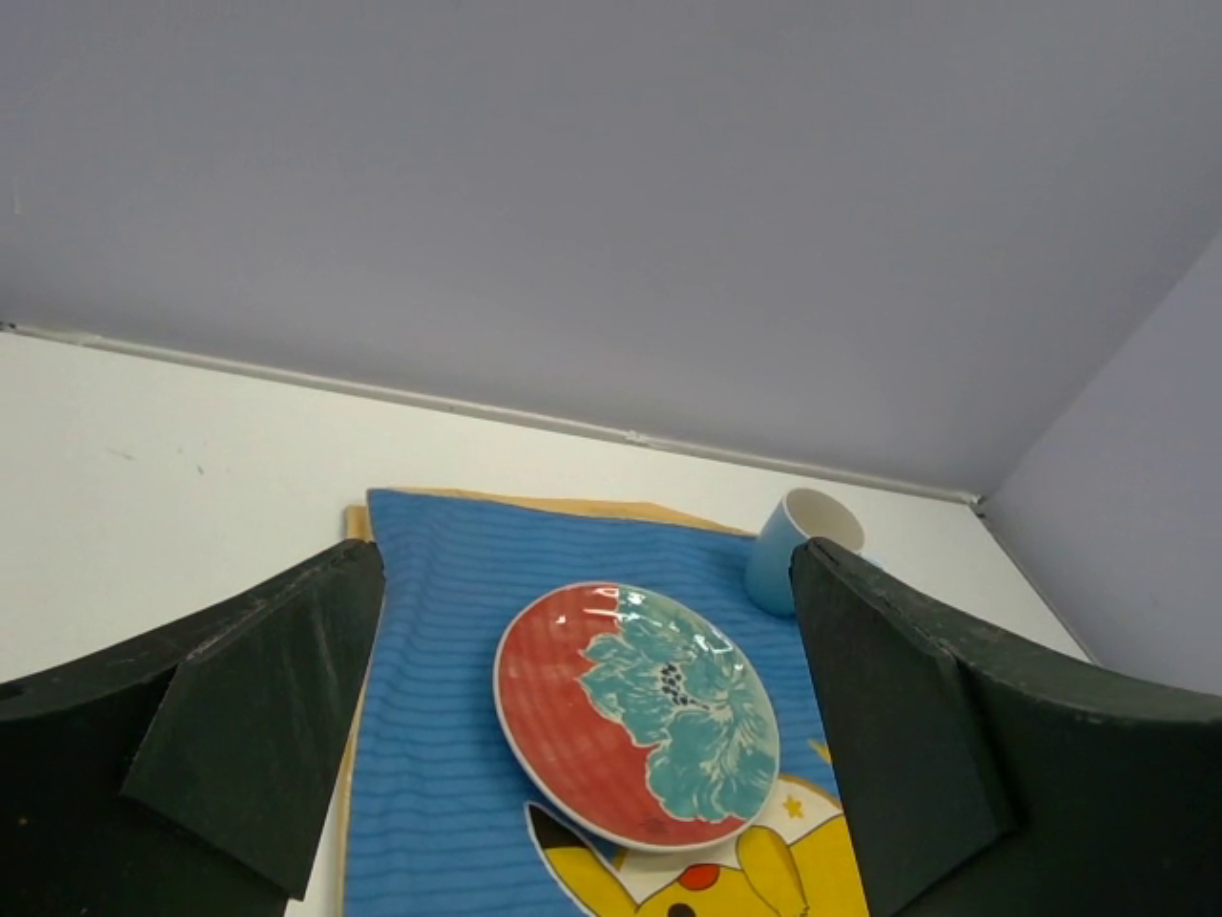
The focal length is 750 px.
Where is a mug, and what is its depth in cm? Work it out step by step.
Pixel: (808, 514)
Edge pixels: (750, 595), (840, 504)
Size in pixels = √((840 - 750)² + (595 - 504)²) = 128 px
Physical size ≈ 11.7 cm
Depth = focal length · physical size / size in pixels = 750 · 11.7 / 128 = 68.6 cm
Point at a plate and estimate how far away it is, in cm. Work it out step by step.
Pixel: (638, 717)
Edge pixels: (522, 613), (750, 820)
Size in pixels = √((750 - 522)² + (820 - 613)²) = 308 px
Physical size ≈ 21.0 cm
Depth = focal length · physical size / size in pixels = 750 · 21.0 / 308 = 51.1 cm
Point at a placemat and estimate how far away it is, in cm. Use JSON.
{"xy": [451, 831], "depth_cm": 43.2}
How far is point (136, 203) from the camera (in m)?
0.610
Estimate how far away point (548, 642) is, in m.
0.552
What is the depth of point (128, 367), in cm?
63.7
